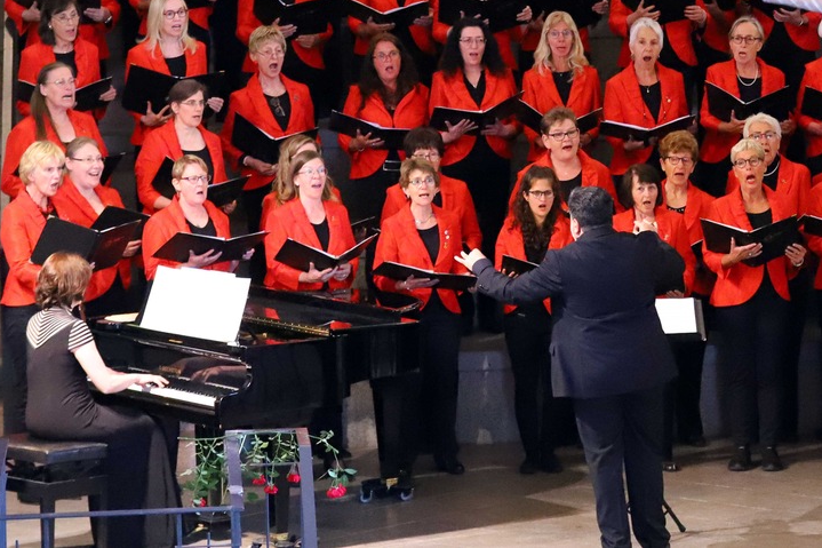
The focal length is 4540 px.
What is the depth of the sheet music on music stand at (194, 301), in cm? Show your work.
Opposite edges: (148, 295), (244, 311)
Physical size ≈ 32.8 cm
Size in the image = √((244 - 148)² + (311 - 295)²) = 97 px
Depth = focal length · physical size / size in the image = 4540 · 32.8 / 97 = 1535.2 cm
